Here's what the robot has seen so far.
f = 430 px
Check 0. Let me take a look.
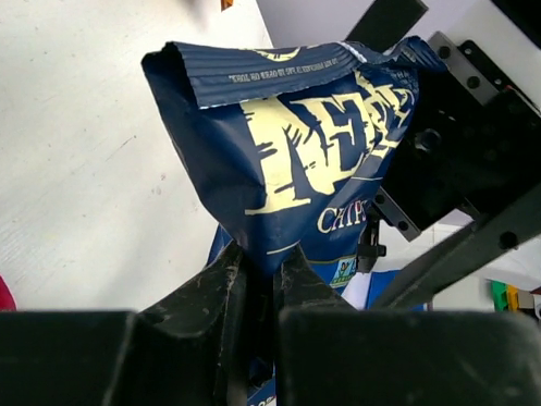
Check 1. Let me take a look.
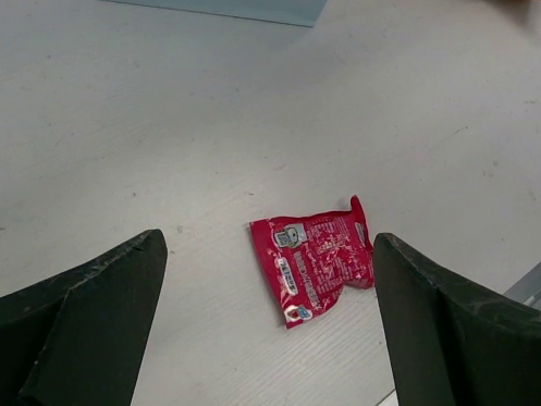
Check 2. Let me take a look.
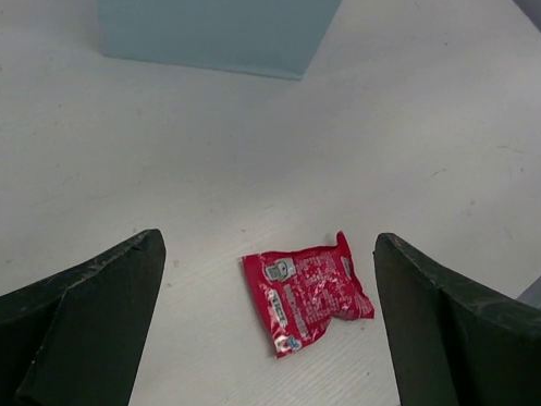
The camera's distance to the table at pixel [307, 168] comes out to 43.4 cm.
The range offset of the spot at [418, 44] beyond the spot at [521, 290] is 10.3 cm.
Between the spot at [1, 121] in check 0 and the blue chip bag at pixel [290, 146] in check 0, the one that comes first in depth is the blue chip bag at pixel [290, 146] in check 0.
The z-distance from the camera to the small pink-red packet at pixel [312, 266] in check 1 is 34.8 cm.
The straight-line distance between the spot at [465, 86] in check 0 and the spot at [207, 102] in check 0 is 15.0 cm.
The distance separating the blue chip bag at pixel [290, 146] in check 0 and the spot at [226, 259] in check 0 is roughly 3.4 cm.
